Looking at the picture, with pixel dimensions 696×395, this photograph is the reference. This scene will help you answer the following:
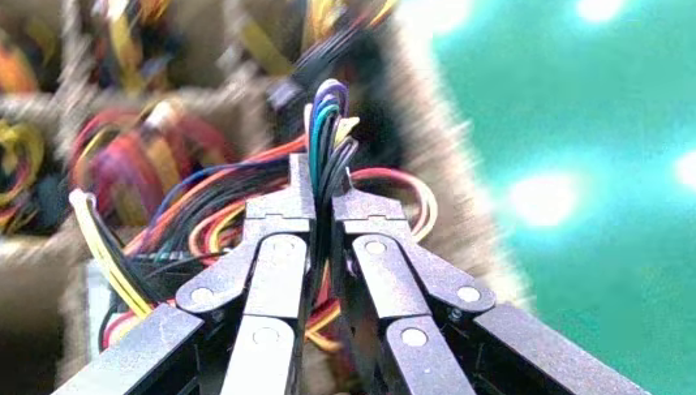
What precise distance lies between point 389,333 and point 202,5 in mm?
277

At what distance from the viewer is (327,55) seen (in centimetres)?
28.2

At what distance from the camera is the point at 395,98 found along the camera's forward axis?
12.50 inches

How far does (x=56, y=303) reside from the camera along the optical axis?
11.01 inches

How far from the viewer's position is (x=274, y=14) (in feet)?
1.077

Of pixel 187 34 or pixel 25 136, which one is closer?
pixel 25 136

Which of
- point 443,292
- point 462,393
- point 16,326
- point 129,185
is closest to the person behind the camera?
point 462,393

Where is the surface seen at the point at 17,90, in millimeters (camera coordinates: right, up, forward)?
(-164, 53, 262)

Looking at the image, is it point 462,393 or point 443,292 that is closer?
point 462,393

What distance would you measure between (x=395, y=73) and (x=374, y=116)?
1.08 inches

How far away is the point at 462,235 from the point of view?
0.295 metres

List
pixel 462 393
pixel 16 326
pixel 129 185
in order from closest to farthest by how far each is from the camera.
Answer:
pixel 462 393 < pixel 129 185 < pixel 16 326

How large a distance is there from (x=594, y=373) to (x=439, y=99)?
9.47 inches

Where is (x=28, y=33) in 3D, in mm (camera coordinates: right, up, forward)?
(-172, 88, 283)

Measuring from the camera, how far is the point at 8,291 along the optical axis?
0.252m

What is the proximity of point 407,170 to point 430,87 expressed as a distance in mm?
47

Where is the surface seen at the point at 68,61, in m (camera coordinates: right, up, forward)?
(-0.143, 0.069, 0.273)

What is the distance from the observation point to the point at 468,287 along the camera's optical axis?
0.104 metres

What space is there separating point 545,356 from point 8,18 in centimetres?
30.7

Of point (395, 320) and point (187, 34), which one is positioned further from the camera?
point (187, 34)

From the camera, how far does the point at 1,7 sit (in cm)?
27.6

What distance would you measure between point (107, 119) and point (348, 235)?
0.185 m

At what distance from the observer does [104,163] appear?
0.232 meters
